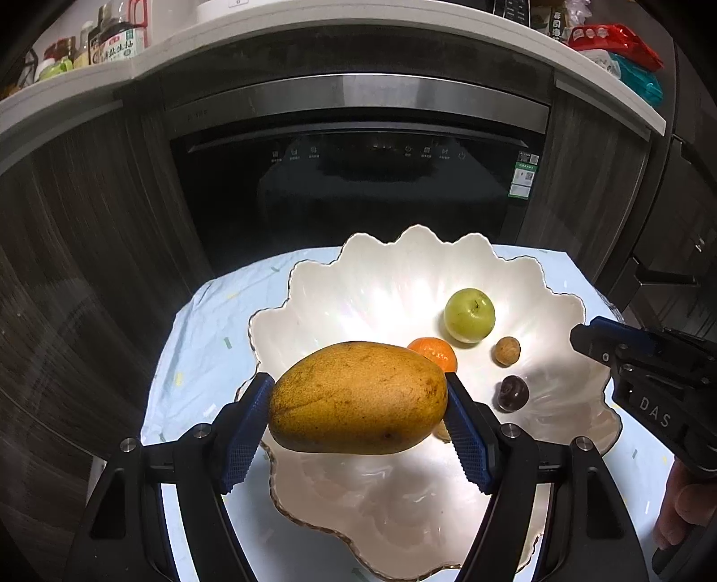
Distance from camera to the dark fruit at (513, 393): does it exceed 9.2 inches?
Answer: no
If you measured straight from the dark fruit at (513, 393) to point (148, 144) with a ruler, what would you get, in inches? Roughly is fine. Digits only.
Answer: 22
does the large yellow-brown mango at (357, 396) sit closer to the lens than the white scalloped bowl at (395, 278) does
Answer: yes
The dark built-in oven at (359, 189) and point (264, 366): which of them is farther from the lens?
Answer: dark built-in oven at (359, 189)
